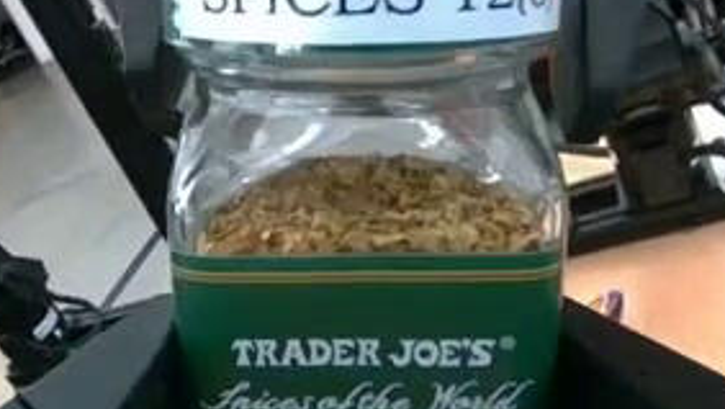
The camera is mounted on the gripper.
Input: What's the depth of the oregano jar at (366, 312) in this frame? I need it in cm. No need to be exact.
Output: Somewhere near 9 centimeters.
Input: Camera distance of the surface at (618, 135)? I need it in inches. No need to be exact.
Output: Its depth is about 24 inches.
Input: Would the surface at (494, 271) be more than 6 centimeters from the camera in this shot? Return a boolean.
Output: true
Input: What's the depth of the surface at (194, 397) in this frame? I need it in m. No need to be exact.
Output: About 0.09 meters from the camera.
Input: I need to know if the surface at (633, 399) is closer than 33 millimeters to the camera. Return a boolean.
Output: false
